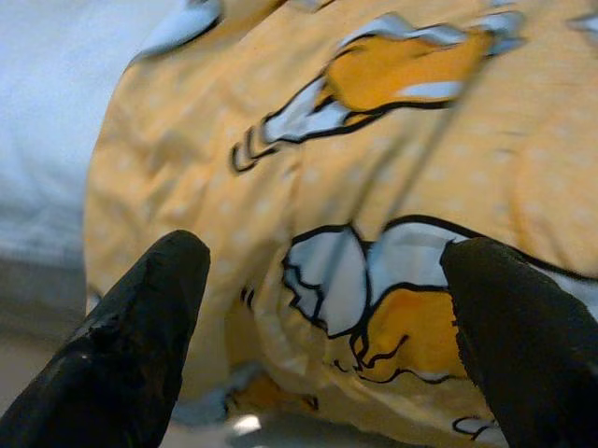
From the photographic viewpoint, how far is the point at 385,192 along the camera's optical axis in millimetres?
265

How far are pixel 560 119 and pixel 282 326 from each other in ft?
0.915

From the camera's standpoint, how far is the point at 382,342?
0.303 meters

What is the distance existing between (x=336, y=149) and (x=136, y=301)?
214mm

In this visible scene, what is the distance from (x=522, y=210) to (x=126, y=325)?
0.273 m

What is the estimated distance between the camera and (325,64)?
1.015 feet

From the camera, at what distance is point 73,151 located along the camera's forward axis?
348mm

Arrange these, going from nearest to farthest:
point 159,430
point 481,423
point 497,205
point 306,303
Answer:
point 159,430 < point 497,205 < point 306,303 < point 481,423

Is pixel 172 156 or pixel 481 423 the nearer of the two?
pixel 172 156

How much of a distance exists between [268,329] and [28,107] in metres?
0.327

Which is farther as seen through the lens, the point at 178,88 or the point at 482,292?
the point at 178,88

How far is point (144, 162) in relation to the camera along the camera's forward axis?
31.4 cm

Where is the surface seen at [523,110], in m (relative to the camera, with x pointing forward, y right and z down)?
(0.288, 0.177, -0.086)

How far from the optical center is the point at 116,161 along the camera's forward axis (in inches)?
12.58

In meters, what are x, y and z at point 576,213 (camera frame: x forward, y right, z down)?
(0.250, 0.189, -0.005)

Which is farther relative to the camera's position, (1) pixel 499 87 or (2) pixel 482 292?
(1) pixel 499 87

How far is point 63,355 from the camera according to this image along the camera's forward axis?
0.057 m

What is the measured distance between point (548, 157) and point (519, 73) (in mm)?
86

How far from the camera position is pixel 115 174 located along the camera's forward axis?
31.7 centimetres

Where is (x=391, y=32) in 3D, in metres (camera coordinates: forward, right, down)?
(0.330, 0.085, -0.168)

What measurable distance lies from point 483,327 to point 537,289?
0.015 m

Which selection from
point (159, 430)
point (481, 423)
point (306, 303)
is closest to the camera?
point (159, 430)

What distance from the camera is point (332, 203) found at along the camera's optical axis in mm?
264
